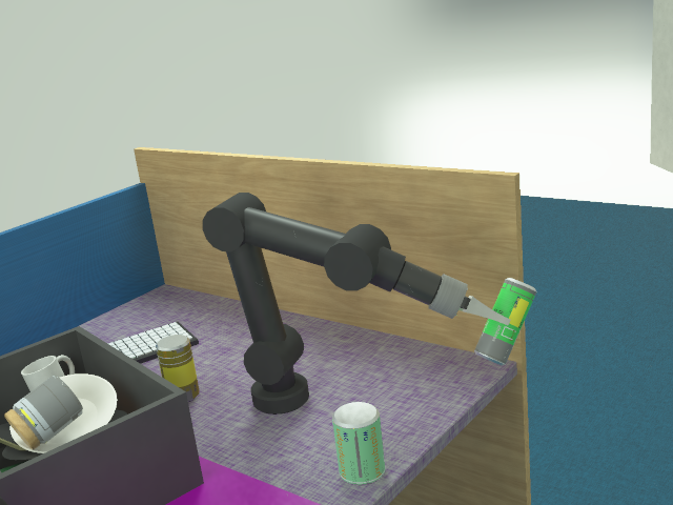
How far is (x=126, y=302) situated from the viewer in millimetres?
2101

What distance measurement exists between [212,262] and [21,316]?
0.471 metres

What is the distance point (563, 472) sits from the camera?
107.63 inches

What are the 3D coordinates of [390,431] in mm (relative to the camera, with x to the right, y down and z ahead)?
(93, 310, 1402)

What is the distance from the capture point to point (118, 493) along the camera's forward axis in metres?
1.213

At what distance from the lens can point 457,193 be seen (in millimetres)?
1536

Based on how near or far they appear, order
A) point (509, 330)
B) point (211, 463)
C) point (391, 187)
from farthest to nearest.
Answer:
point (391, 187), point (211, 463), point (509, 330)

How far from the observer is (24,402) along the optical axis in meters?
1.245

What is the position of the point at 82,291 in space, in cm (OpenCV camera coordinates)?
(-62.7, 9.7, 198.7)

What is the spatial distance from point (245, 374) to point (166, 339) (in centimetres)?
18.8

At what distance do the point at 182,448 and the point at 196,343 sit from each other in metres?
0.551

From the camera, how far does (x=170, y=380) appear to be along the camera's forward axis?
1.550 m

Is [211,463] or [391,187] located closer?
[211,463]

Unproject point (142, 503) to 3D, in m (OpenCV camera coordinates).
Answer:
(-0.300, 0.387, 1.245)

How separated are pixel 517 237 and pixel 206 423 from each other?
66.8 centimetres

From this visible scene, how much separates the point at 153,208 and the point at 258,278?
2.551ft

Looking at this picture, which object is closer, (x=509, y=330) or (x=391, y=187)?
(x=509, y=330)

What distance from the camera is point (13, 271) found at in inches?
72.05

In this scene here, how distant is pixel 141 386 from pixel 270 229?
34.3cm

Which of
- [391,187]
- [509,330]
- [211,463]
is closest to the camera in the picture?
[509,330]

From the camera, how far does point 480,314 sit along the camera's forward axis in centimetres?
126.2

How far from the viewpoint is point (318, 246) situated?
131.2cm
